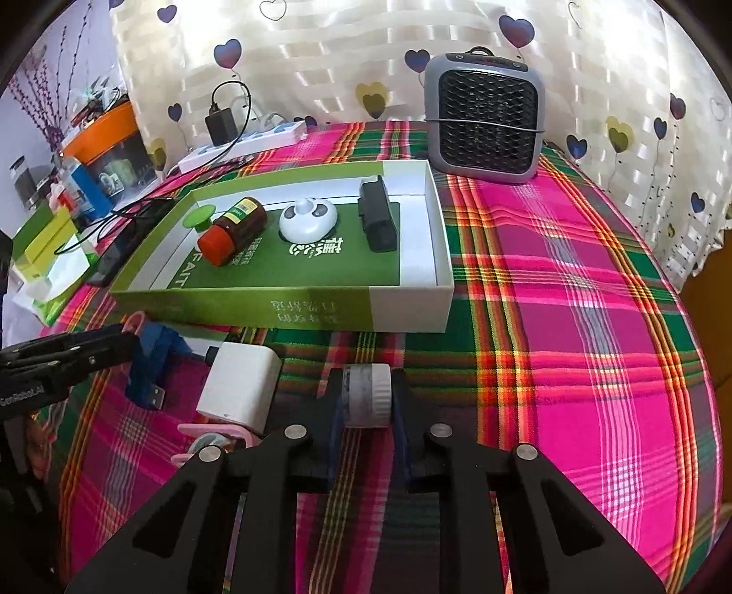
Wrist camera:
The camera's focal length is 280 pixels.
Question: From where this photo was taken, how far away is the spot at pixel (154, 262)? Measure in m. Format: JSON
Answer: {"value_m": 0.199}

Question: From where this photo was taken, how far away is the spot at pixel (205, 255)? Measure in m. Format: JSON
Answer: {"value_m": 0.189}

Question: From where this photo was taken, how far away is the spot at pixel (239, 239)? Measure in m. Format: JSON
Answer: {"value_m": 0.192}

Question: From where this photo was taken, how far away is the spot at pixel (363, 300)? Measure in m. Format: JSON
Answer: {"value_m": 0.128}

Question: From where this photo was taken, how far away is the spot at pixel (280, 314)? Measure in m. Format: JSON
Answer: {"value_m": 0.143}

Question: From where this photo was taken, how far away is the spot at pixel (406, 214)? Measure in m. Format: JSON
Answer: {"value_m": 0.213}

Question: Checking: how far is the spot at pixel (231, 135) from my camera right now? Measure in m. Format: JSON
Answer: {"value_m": 0.401}

